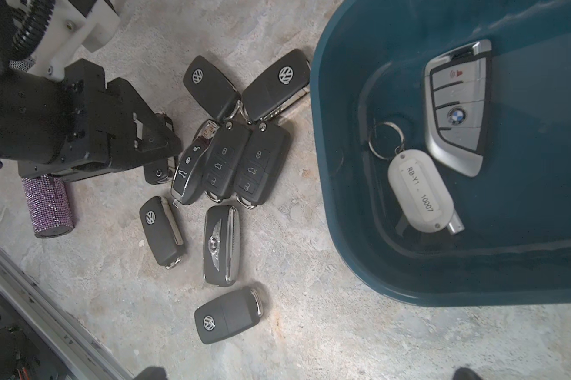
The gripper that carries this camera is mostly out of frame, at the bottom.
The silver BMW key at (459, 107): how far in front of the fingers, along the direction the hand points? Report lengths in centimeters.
13.1 cm.

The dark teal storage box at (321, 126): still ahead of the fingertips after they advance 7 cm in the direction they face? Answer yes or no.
Yes.

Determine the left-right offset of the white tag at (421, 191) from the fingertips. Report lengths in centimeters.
Right by 7.4 cm.

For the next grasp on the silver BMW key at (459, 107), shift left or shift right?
Right.

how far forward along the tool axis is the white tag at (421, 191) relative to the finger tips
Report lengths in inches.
4.6 in.

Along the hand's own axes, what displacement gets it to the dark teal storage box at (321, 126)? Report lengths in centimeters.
Right by 0.6 cm; up by 5.2 cm; forward by 10.9 cm.

